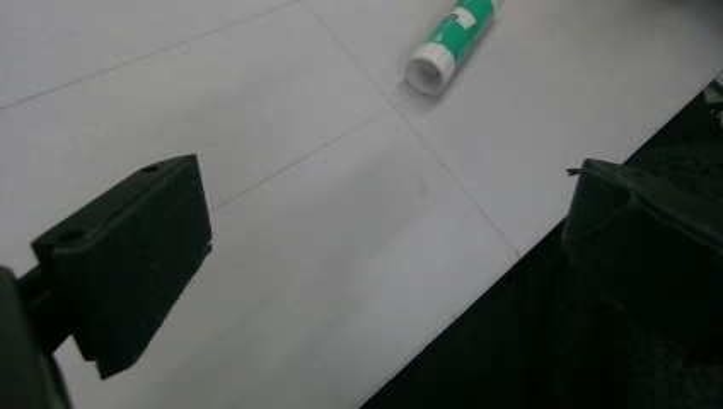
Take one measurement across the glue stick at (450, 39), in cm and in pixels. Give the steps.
True size ≈ 2.4 cm
Edge pixels: (436, 29), (469, 53)
Size in pixels = √((469 - 436)² + (53 - 29)²) = 41 px
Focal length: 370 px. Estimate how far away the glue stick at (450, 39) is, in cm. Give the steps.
Distance = focal length · true size / size in pixels = 370 · 2.4 / 41 = 21.7 cm
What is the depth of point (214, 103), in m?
0.189
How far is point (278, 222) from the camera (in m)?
0.173
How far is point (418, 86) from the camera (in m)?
0.215
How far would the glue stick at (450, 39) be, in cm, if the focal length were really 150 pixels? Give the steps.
Distance = focal length · true size / size in pixels = 150 · 2.4 / 41 = 8.8 cm
